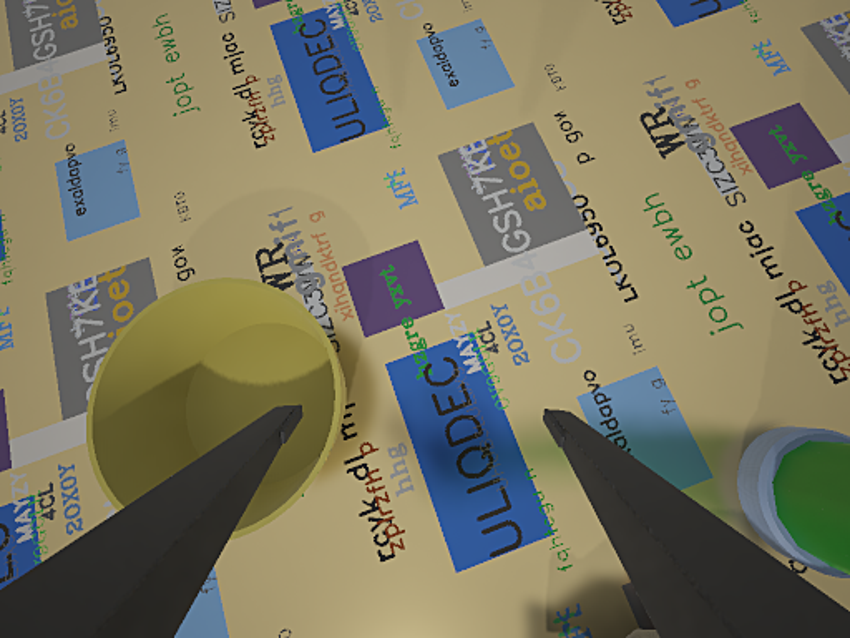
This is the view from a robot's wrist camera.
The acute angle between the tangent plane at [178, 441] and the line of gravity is 13 degrees.
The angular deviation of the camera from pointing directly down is 12 degrees.
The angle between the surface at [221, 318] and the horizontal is 78 degrees.
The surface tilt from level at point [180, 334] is 78 degrees.
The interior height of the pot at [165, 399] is 0.063 metres.
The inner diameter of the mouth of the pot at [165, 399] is 0.147 metres.
